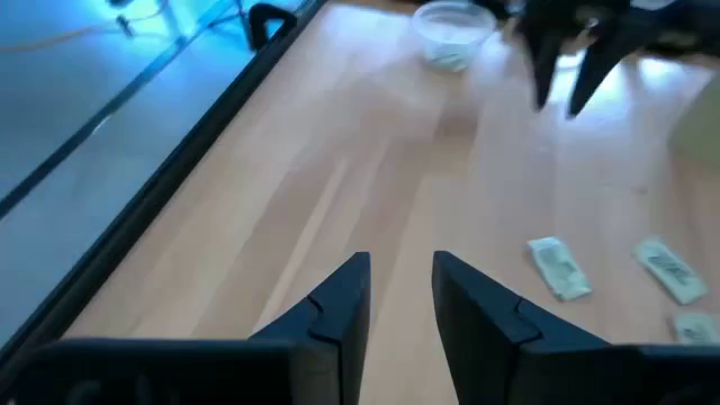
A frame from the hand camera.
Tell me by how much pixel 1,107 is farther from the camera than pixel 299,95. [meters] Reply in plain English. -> How much farther pixel 1,107 is than pixel 299,95 from the camera: 1.269 m.
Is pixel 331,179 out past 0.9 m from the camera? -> nope
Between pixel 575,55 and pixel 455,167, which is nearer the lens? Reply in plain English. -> Out of pixel 455,167 and pixel 575,55, closest to the camera is pixel 455,167.
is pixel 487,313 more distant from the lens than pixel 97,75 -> nope
